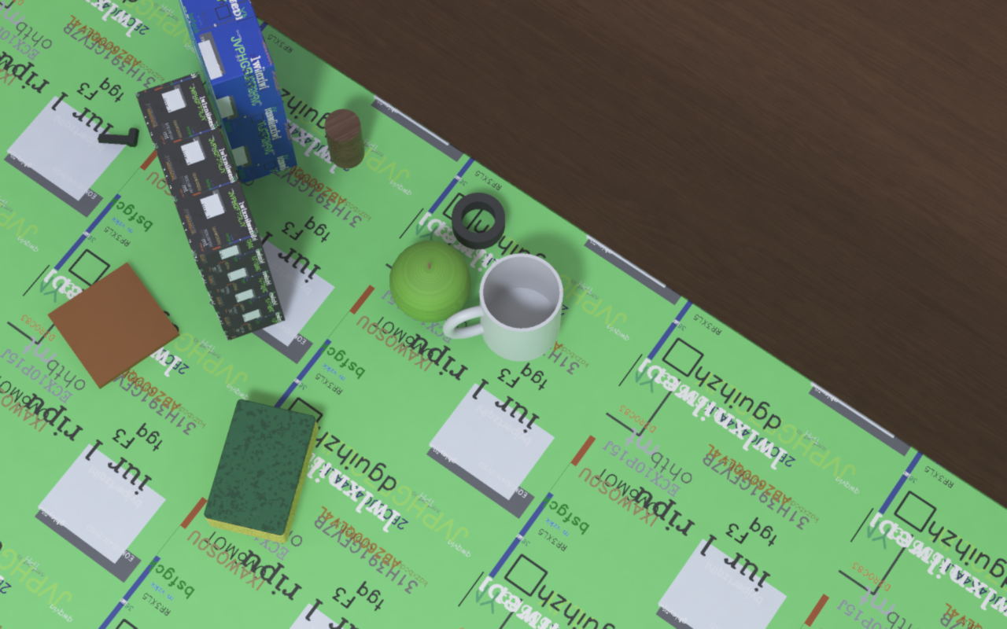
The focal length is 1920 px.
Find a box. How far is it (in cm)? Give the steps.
Pixel: (211, 205)
Endpoints: (180, 217), (243, 194)
Size in pixels = √((243 − 180)² + (217 − 194)²) = 67 px
Physical size ≈ 5.5 cm
Depth = focal length × physical size / size in pixels = 1920 × 5.5 / 67 = 157.6 cm
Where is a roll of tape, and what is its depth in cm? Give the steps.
Pixel: (474, 204)
Endpoints: (478, 193), (478, 249)
Size in pixels = 249 − 193 = 56 px
Physical size ≈ 5.5 cm
Depth = focal length × physical size / size in pixels = 1920 × 5.5 / 56 = 188.6 cm
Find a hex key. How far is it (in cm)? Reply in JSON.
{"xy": [121, 139], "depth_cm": 183.0}
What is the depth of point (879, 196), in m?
2.743
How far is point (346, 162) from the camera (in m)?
1.816
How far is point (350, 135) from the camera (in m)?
1.775
